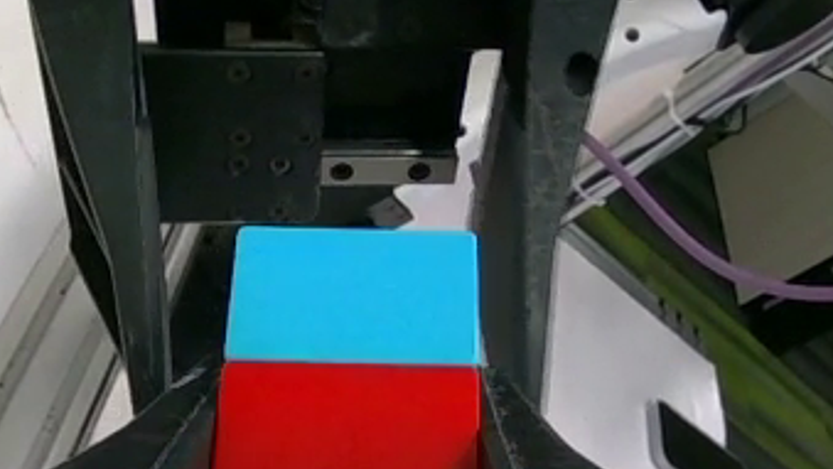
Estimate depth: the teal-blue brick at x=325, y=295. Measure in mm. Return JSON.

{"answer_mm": 125}

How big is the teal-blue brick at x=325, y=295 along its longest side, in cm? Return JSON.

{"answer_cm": 3.2}

